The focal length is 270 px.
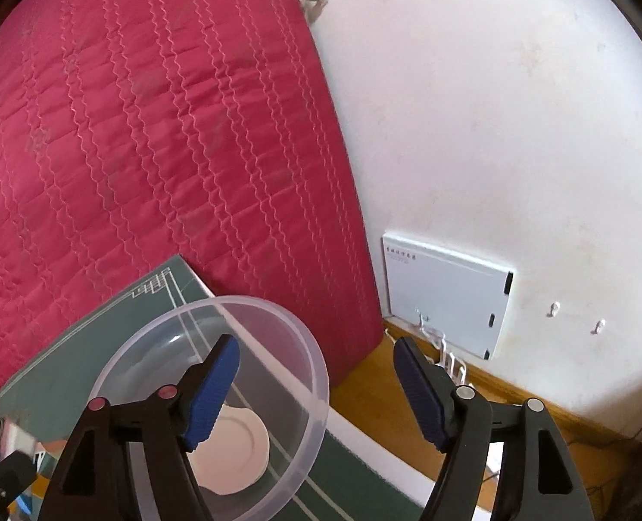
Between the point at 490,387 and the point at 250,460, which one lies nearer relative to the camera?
the point at 250,460

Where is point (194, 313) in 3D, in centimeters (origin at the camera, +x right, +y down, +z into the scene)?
(-12.8, 5.3, 24.2)

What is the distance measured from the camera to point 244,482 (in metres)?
0.105

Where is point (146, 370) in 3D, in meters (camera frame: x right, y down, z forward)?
(-0.177, 0.111, 0.209)

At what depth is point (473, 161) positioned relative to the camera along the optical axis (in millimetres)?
461

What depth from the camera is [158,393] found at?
0.067 meters

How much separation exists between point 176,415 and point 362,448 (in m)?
0.121

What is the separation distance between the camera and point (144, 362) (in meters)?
0.211

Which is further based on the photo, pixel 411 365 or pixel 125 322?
pixel 125 322

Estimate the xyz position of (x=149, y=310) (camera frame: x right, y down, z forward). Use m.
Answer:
(-0.247, 0.071, 0.320)

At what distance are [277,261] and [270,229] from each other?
79 mm

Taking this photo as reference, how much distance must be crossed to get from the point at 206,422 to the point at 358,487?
106mm

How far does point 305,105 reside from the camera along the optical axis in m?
0.572

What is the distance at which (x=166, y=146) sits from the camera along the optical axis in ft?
1.334

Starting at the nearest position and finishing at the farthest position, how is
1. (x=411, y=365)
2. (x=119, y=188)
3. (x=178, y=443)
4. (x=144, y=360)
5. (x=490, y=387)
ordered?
(x=178, y=443)
(x=411, y=365)
(x=144, y=360)
(x=119, y=188)
(x=490, y=387)

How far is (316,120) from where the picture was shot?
0.604 m

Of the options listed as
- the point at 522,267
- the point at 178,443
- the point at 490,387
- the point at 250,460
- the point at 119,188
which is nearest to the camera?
the point at 178,443

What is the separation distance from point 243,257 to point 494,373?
82.0cm

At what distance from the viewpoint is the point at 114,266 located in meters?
0.395

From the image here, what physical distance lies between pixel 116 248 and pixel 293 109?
19.27 inches

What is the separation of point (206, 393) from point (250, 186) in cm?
52.2

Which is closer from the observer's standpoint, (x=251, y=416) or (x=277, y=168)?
(x=251, y=416)

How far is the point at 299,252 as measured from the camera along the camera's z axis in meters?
0.659
